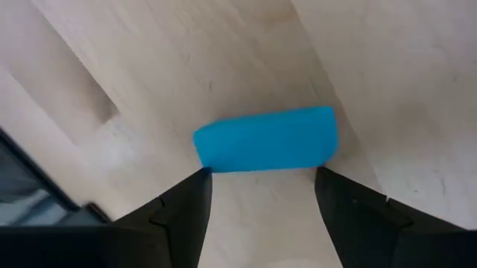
**Question:** In the eye-in-hand camera, how far vertically is the light-blue eraser from the gripper's approach line?
A: 2.1 centimetres up
B: 2.1 centimetres down
**Answer:** A

